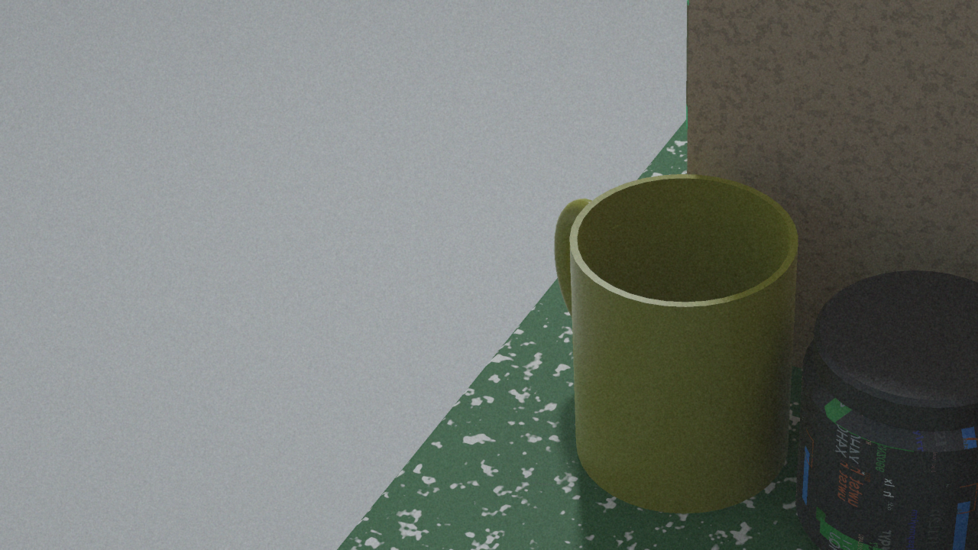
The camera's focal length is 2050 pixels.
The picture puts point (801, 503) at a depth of 0.8m.
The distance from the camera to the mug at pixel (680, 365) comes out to 0.8m.
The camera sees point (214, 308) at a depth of 2.2m.
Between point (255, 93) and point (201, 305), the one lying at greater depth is point (255, 93).
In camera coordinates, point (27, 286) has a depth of 2.2m.
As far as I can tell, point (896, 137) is 0.8m from the camera.
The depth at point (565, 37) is 2.6m.
